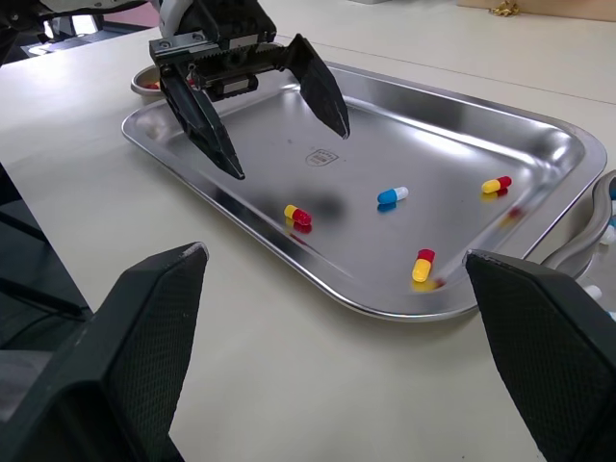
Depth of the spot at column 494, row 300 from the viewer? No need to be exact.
~9 cm.
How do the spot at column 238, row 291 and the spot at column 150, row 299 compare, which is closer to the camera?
The spot at column 150, row 299.
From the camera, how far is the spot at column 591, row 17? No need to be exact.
~49 cm.
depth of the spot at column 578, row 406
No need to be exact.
~6 cm.
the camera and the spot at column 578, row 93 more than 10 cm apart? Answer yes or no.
Yes.
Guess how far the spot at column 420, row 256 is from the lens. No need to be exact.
~19 cm.
